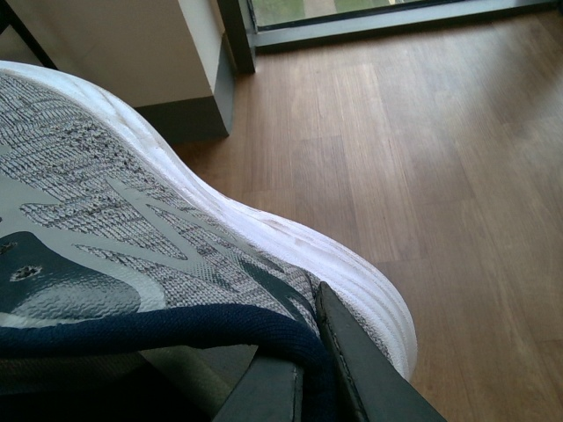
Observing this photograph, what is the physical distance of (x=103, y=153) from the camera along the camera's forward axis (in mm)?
130

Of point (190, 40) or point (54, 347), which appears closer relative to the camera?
point (54, 347)

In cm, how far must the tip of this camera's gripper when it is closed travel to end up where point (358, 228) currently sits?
58.9

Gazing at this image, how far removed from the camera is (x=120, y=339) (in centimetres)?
6.4

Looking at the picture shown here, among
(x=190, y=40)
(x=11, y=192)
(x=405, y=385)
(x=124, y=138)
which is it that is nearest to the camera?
(x=405, y=385)

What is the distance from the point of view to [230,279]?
82 mm

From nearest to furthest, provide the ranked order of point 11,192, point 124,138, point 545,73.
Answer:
1. point 11,192
2. point 124,138
3. point 545,73

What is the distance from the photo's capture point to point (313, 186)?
0.74m

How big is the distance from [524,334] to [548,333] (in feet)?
0.11

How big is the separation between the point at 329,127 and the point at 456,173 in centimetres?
29.9

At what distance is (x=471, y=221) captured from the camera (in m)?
0.66

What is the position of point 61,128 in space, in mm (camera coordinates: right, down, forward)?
(-82, -32, 130)

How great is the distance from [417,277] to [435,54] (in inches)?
25.73

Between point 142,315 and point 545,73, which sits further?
point 545,73

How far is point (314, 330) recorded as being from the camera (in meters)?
0.08

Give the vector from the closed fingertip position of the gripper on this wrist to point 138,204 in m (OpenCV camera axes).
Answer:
(-0.052, -0.026, 0.007)

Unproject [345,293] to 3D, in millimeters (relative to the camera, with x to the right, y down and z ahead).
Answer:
(22, 27, 122)

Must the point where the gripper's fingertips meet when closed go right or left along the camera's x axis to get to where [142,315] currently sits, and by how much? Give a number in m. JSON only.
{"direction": "left", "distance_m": 0.034}

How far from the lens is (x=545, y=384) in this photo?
0.51 metres

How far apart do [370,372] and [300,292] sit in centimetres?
2.7

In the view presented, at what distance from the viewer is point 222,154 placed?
2.718 ft

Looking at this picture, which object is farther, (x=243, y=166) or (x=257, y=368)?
(x=243, y=166)

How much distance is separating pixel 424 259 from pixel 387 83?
0.49 meters

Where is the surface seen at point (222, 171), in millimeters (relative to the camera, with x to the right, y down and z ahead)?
(-135, -99, 798)

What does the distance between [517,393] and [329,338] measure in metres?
0.59

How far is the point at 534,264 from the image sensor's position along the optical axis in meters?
0.60

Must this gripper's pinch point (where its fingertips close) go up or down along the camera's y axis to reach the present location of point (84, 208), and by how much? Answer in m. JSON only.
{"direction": "up", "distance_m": 0.024}
